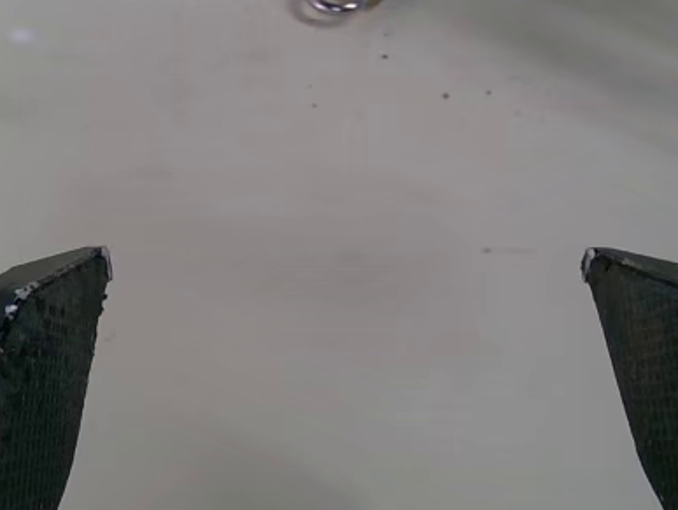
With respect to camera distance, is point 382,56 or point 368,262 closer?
point 368,262

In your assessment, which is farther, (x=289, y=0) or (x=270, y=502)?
(x=289, y=0)

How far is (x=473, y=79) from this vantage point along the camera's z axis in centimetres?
20.1

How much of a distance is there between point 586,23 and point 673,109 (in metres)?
0.04

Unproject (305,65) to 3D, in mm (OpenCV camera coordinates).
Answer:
(-9, -53, 191)

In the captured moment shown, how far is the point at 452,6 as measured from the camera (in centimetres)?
21.7

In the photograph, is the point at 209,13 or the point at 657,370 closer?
the point at 657,370

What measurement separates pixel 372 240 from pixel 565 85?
8.9cm

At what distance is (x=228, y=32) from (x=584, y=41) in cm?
11.2

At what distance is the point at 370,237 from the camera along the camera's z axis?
16.0 centimetres

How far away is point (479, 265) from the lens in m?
0.16

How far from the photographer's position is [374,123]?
185 millimetres

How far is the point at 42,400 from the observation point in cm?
7.5

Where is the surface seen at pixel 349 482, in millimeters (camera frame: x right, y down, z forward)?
(2, 39, 121)

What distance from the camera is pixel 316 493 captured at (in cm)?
11.7

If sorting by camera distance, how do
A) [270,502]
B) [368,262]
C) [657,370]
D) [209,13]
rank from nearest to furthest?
[657,370], [270,502], [368,262], [209,13]

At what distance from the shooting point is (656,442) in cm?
8.7

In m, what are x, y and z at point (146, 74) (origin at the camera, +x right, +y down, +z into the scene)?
(-0.051, -0.047, 0.177)

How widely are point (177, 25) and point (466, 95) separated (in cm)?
8.4

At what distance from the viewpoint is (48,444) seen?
76 mm

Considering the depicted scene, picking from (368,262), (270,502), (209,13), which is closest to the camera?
(270,502)

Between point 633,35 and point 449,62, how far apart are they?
6.8cm

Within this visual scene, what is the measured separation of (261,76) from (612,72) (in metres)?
0.11
